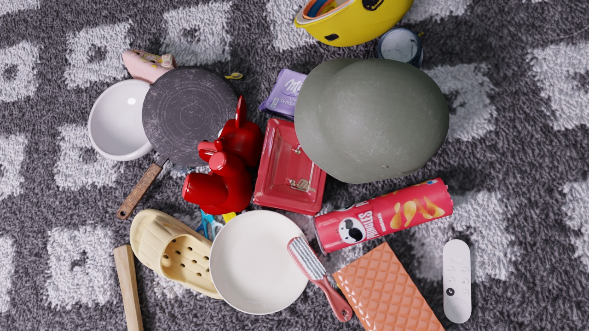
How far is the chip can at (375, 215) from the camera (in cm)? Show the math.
Edge pixels: (316, 237), (449, 194)
True span across the view ≈ 24.3 cm
Span in pixels = √((449 − 316)² + (237 − 194)²) = 140 px
Focal length ≈ 420 px
Distance from the camera = focal length × true span ÷ span in pixels = 420 × 24.3 ÷ 140 = 72.9 cm
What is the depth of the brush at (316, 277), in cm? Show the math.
Edge pixels: (292, 238), (347, 321)
True span across the view ≈ 17.4 cm
Span in pixels = √((347 − 292)² + (321 − 238)²) = 100 px
Distance from the camera = focal length × true span ÷ span in pixels = 420 × 17.4 ÷ 100 = 73.1 cm
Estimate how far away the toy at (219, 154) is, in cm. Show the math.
Edge pixels: (244, 98), (202, 210)
True span across the view ≈ 21.7 cm
Span in pixels = √((244 − 202)² + (210 − 98)²) = 120 px
Distance from the camera = focal length × true span ÷ span in pixels = 420 × 21.7 ÷ 120 = 76.0 cm
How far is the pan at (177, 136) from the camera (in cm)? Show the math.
Edge pixels: (162, 74), (127, 218)
True span across the view ≈ 29.0 cm
Span in pixels = √((162 − 127)² + (218 − 74)²) = 148 px
Distance from the camera = focal length × true span ÷ span in pixels = 420 × 29.0 ÷ 148 = 82.3 cm
